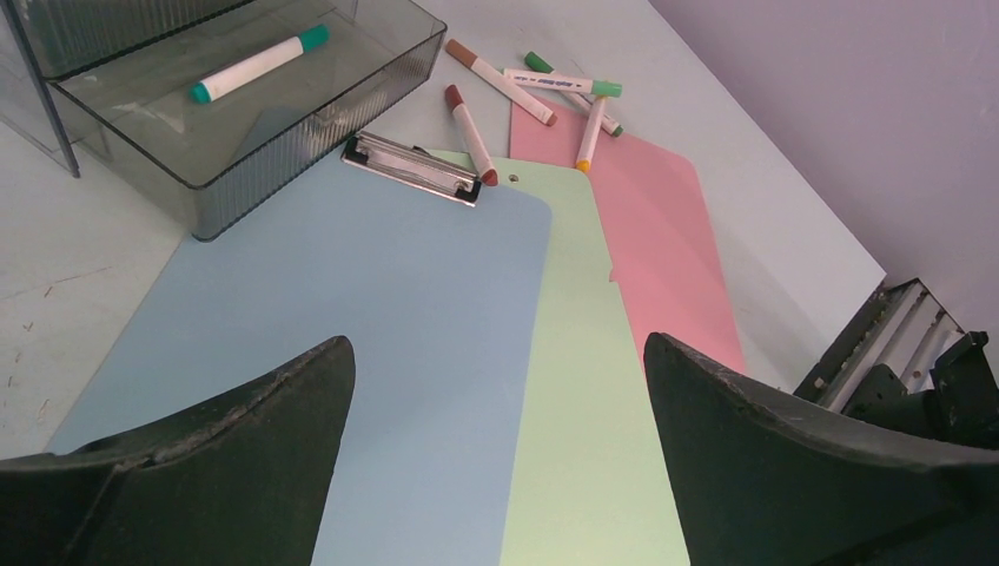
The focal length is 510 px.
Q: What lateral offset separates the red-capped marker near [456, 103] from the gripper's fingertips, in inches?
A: Roughly 1.4 in to the left.
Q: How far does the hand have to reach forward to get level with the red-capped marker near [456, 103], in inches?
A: 12.0 in along the approach axis.
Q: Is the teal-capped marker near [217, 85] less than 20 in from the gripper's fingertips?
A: yes
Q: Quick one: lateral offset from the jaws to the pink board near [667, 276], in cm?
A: Roughly 14.5 cm to the right for the pink board near [667, 276].
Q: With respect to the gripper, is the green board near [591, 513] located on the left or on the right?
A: Right, that's it.
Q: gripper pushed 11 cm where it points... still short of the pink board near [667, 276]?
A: yes
